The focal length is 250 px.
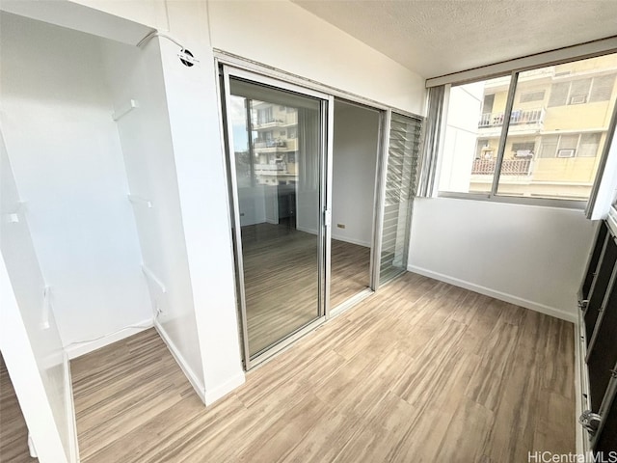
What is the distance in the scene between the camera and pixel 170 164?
1294 mm

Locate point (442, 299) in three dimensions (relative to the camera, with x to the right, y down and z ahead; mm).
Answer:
(1552, 784, 2877)

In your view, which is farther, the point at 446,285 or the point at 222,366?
the point at 446,285

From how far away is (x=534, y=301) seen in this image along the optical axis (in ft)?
8.63

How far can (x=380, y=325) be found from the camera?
243 centimetres

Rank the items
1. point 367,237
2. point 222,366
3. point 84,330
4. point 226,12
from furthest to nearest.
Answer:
point 367,237
point 84,330
point 222,366
point 226,12

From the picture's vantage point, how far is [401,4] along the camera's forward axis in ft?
5.12

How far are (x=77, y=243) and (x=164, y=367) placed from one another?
116 centimetres

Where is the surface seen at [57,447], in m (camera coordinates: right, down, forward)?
(-1.06, 0.91, 1.05)

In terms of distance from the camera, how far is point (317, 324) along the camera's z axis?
239 centimetres

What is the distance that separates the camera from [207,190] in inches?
53.7

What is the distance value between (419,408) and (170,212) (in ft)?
6.43

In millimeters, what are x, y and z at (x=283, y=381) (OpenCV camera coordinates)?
(-177, 1080, 1796)

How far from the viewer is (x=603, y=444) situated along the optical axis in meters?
1.11

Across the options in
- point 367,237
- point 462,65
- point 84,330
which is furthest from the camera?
point 367,237

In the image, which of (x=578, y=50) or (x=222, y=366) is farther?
(x=578, y=50)

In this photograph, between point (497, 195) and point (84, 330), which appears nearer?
point (84, 330)

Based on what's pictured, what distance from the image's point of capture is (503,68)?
243cm

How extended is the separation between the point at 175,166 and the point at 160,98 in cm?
34

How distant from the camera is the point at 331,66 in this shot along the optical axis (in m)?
1.83

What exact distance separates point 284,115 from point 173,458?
224 centimetres

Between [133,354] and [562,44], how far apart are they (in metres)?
4.38

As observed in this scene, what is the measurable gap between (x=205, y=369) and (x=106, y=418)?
2.17ft
